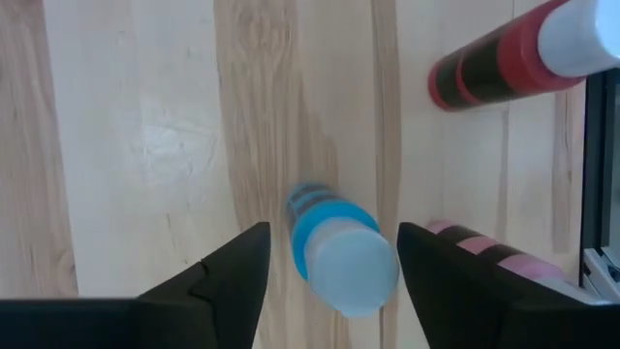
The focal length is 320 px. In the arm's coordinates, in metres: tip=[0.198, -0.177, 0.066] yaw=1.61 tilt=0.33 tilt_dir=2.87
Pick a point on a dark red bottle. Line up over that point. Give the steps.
Dark red bottle: pixel (504, 59)
Going straight down, the gripper lands at: (341, 232)
Error right in the picture ≈ 0.070 m
Error up in the picture ≈ 0.066 m
Picture right, in the arm's axes = (cos(yaw), sin(yaw)) = (cos(1.61), sin(1.61)) = (-0.039, 0.999)
Picture up, in the arm's axes = (-sin(yaw), cos(yaw)) = (-0.999, -0.039)
Move = error right × picture right + error up × picture up = 0.070 × (-0.039, 0.999) + 0.066 × (-0.999, -0.039) = (-0.069, 0.067) m
Target = tip + move = (0.198, -0.177) + (-0.069, 0.067) = (0.129, -0.110) m
Distance to move = √((-0.069)² + 0.067²) = 0.096 m
Lined up before the move (within 0.02 m)? 0.096 ≥ 0.02, so no
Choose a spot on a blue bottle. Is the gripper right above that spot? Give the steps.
Blue bottle: pixel (333, 254)
Going straight down, the gripper lands at: (341, 232)
Error right in the picture ≈ -0.006 m
Error up in the picture ≈ -0.002 m
Picture right, in the arm's axes = (cos(yaw), sin(yaw)) = (cos(1.61), sin(1.61)) = (-0.039, 0.999)
Picture up, in the arm's axes = (-sin(yaw), cos(yaw)) = (-0.999, -0.039)
Move = error right × picture right + error up × picture up = -0.006 × (-0.039, 0.999) + (-0.002) × (-0.999, -0.039) = (0.002, -0.006) m
Target = tip + move = (0.198, -0.177) + (0.002, -0.006) = (0.200, -0.183) m
Distance to move = √(0.002² + (-0.006)²) = 0.006 m
Lined up (within 0.02 m)? 0.006 < 0.02, so yes
